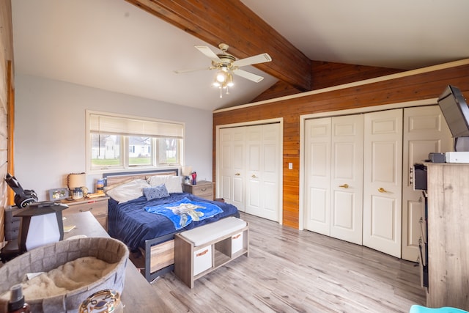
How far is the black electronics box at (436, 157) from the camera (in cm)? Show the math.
Opposite edges: (428, 157), (445, 157)
Actual size ≈ 15.9 cm
Size in the image = 445 - 428 = 17 px
Focal length ≈ 200 px
Depth = focal length × actual size / size in the image = 200 × 15.9 / 17 = 187.1 cm
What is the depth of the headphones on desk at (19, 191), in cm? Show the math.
Opposite edges: (8, 173), (23, 207)
Actual size ≈ 24.7 cm
Size in the image = √((23 - 8)² + (207 - 173)²) = 37 px
Depth = focal length × actual size / size in the image = 200 × 24.7 / 37 = 133.5 cm
